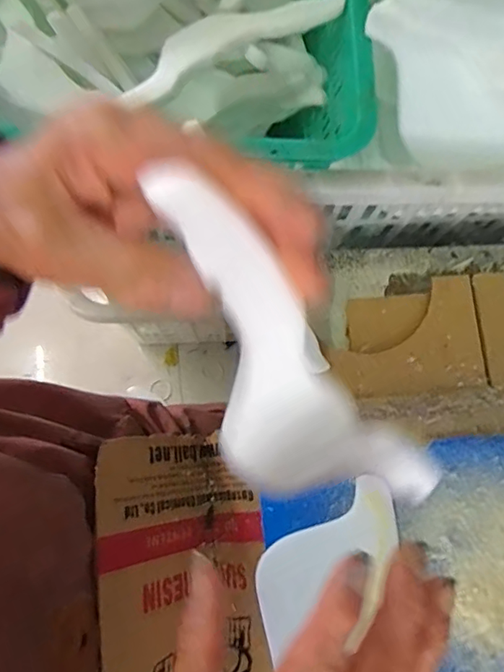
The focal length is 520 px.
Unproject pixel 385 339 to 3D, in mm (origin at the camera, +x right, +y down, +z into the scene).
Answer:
(140, 3, 547)

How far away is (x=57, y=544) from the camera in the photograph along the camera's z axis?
39.1cm

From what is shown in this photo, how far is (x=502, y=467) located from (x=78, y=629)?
1.324 ft

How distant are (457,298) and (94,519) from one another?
0.422 m

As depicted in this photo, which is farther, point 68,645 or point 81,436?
point 81,436

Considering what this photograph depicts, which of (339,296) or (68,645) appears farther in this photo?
(339,296)

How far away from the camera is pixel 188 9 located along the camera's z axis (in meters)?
0.545

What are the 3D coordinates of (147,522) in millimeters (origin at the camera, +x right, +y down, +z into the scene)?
(-97, 174, 489)

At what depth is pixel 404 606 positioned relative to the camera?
0.682 ft

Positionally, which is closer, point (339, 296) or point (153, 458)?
point (153, 458)

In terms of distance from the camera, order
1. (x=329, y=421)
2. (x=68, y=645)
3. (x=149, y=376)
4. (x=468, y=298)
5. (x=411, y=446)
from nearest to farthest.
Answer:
(x=329, y=421) → (x=411, y=446) → (x=68, y=645) → (x=468, y=298) → (x=149, y=376)

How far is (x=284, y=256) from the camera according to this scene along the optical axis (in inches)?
7.07

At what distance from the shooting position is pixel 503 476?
50.6 cm

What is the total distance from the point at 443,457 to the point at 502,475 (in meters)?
0.058

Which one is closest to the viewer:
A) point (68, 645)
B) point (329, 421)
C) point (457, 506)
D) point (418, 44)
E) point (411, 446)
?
point (329, 421)

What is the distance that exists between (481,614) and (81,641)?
0.344 metres

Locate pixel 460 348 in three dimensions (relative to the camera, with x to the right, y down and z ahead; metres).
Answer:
(0.217, 0.013, 0.546)

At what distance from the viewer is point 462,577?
1.576 feet

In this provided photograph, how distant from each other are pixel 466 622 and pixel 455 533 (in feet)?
0.246

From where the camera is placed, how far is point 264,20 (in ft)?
1.589

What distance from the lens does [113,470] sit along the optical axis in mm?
471

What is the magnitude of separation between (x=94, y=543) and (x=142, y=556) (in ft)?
0.172

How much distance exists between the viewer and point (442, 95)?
1.538 feet
